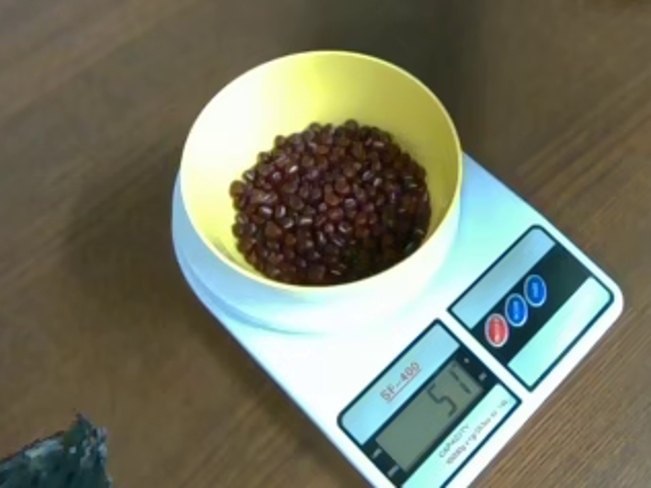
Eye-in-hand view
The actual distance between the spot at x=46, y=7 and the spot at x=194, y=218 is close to 26.8 centimeters.
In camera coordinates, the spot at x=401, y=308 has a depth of 31.6 centimeters.
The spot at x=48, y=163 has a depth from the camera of 40.9 centimeters.
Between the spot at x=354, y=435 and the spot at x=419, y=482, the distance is 3.6 centimeters.
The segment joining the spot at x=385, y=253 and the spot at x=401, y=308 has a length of 2.8 centimeters.
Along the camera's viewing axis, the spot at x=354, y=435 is 29.9 centimeters out.
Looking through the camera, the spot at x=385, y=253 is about 31.1 centimeters away.
